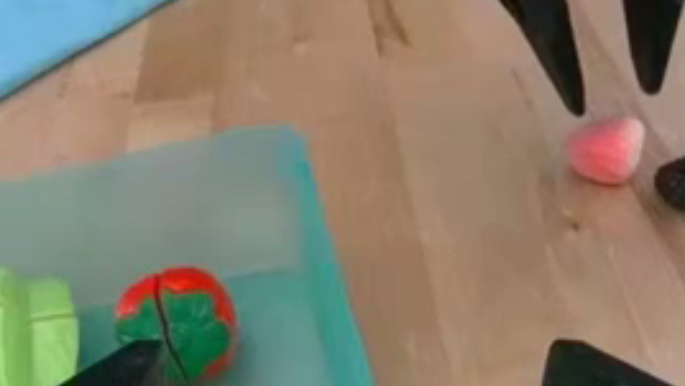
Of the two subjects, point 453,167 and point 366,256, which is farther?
point 453,167

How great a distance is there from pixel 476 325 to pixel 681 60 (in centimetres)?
21.1

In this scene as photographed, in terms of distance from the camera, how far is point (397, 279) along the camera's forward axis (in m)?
0.340

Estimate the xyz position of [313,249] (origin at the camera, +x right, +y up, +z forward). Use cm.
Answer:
(-1.2, -2.3, 33.1)

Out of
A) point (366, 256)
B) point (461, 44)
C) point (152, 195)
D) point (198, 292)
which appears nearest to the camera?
point (198, 292)

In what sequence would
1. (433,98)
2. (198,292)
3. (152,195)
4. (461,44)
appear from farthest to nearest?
(461,44) → (433,98) → (152,195) → (198,292)

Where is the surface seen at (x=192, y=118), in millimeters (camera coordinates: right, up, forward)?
(-82, 40, 448)

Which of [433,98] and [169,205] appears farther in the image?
[433,98]

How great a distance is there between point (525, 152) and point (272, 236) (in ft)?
0.425

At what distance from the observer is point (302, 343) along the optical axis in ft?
1.040

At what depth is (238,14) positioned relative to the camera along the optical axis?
53.4cm

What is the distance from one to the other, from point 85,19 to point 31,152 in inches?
5.39

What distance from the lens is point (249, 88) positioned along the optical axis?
1.526 feet

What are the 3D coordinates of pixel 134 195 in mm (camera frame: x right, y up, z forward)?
(-82, -1, 321)

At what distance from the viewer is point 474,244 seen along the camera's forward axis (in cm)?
35.1

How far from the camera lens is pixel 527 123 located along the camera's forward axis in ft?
1.350

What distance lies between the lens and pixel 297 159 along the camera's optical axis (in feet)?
1.033

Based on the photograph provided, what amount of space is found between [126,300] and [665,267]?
0.679ft

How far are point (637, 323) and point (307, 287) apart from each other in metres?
0.127

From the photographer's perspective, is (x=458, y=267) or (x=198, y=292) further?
(x=458, y=267)

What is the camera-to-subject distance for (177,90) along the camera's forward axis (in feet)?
1.546

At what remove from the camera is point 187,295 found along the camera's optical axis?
0.946ft

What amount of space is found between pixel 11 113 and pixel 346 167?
8.30 inches
